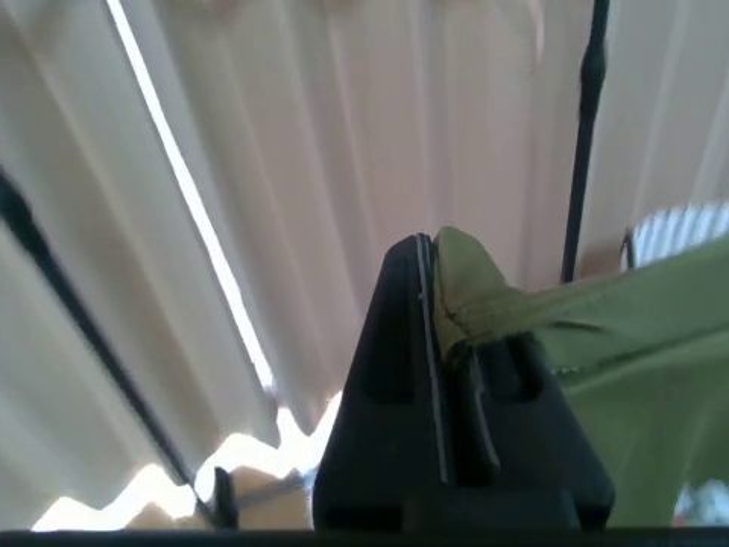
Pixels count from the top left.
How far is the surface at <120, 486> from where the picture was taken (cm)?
Approx. 110.3 cm
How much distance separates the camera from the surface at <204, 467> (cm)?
Approx. 112.6 cm
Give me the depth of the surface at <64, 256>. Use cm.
Approx. 77.0 cm
